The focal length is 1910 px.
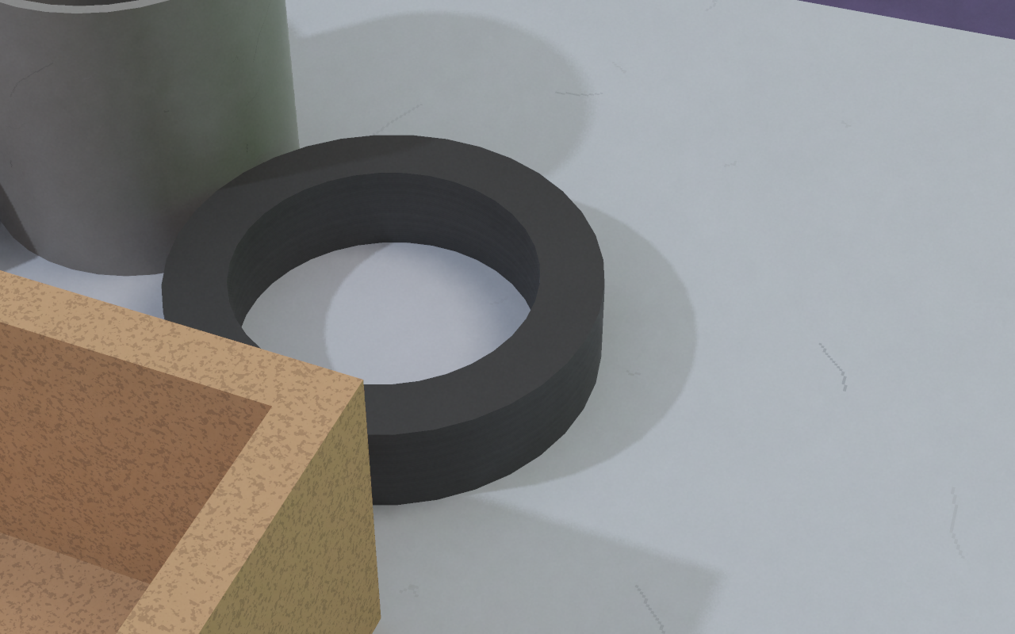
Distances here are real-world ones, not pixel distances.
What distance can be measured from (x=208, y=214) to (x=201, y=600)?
0.557 ft

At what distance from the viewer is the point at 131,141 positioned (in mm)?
468

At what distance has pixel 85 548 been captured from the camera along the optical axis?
422 mm

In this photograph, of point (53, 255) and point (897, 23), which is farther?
point (897, 23)

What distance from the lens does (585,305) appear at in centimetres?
45.6

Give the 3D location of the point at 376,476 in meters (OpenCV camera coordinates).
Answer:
(-0.030, 0.036, 0.435)

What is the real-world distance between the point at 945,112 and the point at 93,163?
0.241m

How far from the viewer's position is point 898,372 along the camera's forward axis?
1.552ft

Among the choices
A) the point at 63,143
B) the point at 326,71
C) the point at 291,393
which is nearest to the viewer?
the point at 291,393

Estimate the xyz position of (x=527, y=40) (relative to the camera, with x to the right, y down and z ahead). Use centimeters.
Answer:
(0.6, -8.3, 57.4)

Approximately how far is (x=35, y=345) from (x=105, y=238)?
0.375ft

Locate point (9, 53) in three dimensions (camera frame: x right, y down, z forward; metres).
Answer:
(-0.119, -0.063, 0.455)

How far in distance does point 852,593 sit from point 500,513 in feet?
0.267

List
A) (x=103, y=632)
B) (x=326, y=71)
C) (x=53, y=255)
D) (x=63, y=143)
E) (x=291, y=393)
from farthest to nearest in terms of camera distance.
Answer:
1. (x=326, y=71)
2. (x=53, y=255)
3. (x=63, y=143)
4. (x=103, y=632)
5. (x=291, y=393)

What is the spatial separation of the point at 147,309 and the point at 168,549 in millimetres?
97

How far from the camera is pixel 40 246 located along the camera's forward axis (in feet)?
1.641

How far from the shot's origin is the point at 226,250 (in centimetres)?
47.0

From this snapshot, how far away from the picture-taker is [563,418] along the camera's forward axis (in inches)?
17.86

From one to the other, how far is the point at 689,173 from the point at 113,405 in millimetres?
204

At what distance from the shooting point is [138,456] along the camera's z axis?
0.390m

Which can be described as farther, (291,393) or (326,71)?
(326,71)

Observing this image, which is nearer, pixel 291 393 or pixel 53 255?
pixel 291 393

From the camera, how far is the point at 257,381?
1.202 ft
